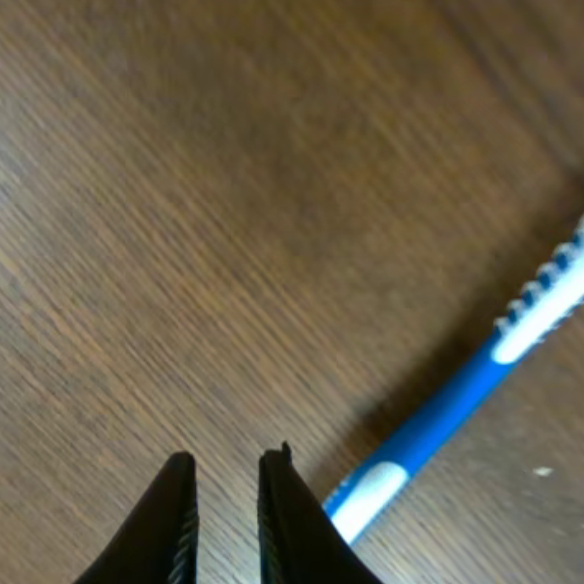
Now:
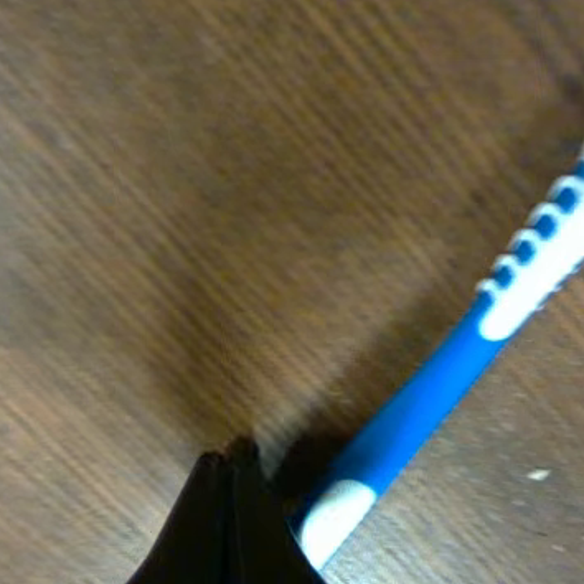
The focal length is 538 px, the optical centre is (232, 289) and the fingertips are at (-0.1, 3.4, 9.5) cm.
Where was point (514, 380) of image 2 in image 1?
[523, 395]
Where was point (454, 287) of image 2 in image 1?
[477, 322]
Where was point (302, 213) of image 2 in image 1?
[360, 261]
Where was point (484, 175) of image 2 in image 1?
[502, 239]
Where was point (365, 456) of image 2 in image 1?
[401, 445]
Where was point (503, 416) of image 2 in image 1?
[514, 423]
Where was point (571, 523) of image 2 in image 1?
[570, 513]
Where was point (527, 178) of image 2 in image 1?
[538, 243]
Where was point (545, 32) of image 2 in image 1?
[552, 133]
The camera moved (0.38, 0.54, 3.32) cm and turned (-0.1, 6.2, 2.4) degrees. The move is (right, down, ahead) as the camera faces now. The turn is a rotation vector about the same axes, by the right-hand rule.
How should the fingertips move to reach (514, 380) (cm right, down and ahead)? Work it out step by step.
Same point in image 1: (523, 395)
Lens distortion: small
With the camera's turn undone = (523, 395) rotated by (0.1, -6.2, -2.4) degrees = (455, 378)
Disparity in x = 455 - 514 = -59 px
Pixels from centre = 455 - 232 = 223 px
Depth = (focal length × move right - pixels from centre × move ahead) / disparity = (538 × 0.38 - 223 × 3.32) / (-59) = (204.44 - 740.36) / (-59) = -535.92 / (-59) = 9.1 cm
Right of the camera = (x - centre x) × depth / focal length = (514 - 232) × 9.1 / 538 = 4.8 cm
Down from the camera = (y - centre y) × depth / focal length = (380 - 289) × 9.1 / 538 = 1.5 cm
Offset = (right, down, depth) - fingertips = (4.8, 1.5, 9.1) - (-0.1, 3.4, 9.5) = (4.9, -1.9, -0.4) cm
Would closing now pinch that exact spot? no
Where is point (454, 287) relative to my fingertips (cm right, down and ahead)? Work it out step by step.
Same point in image 1: (477, 322)
Lens distortion: small
With the camera's turn undone = (477, 322) rotated by (0.1, -6.2, -2.4) degrees = (411, 311)
Disparity in x = 411 - 454 = -43 px
Pixels from centre = 411 - 232 = 179 px
Depth = (focal length × move right - pixels from centre × move ahead) / disparity = (538 × 0.38 - 179 × 3.32) / (-43) = (204.44 - 594.28) / (-43) = -389.84 / (-43) = 9.1 cm
Right of the camera = (x - centre x) × depth / focal length = (454 - 232) × 9.1 / 538 = 3.8 cm
Down from the camera = (y - centre y) × depth / focal length = (287 - 289) × 9.1 / 538 = 0.0 cm
Offset = (right, down, depth) - fingertips = (3.8, 0.0, 9.1) - (-0.1, 3.4, 9.5) = (3.9, -3.4, -0.4) cm
Would closing now pinch that exact spot? no
